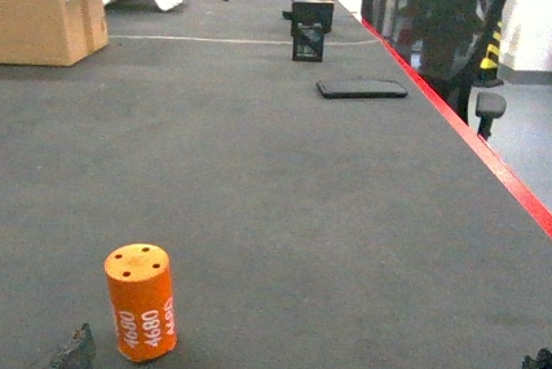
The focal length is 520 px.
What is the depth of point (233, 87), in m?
1.049
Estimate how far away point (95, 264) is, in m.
0.501
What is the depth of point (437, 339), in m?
0.422
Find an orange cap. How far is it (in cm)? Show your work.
Location: (141, 302)
Edge pixels: (133, 243), (154, 359)
Span in pixels = √((154 - 133)² + (359 - 243)²) = 118 px
True span ≈ 8.9 cm
Distance = focal length × true span / span in pixels = 520 × 8.9 / 118 = 39.2 cm
